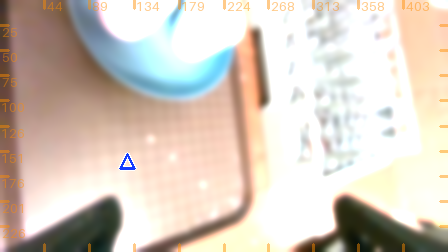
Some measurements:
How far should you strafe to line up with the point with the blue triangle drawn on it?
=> 118 millimetres left
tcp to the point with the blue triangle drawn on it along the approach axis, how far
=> 156 millimetres
